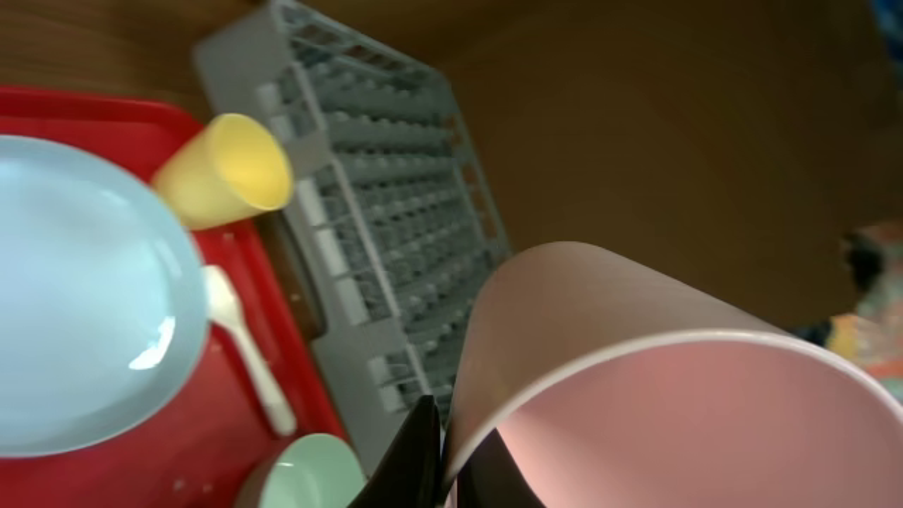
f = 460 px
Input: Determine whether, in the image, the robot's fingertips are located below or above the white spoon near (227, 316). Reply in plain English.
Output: In the image, the robot's fingertips are below the white spoon near (227, 316).
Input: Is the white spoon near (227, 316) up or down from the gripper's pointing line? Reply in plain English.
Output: Move down.
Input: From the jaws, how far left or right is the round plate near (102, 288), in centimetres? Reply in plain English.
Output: Maybe 22.9 cm to the left.
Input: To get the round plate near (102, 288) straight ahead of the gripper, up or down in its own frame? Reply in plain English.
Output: Move down.
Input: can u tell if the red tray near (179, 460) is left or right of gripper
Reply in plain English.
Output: Going by the photo, left.
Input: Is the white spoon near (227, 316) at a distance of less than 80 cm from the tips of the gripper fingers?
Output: Yes
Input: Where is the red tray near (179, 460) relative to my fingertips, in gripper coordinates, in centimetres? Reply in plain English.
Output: It's 18.5 cm to the left, 19.0 cm down and 14.4 cm forward in the gripper's frame.
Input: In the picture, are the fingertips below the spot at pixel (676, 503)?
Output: No.
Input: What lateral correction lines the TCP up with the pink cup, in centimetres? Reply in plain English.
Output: It's 5.6 cm to the right.
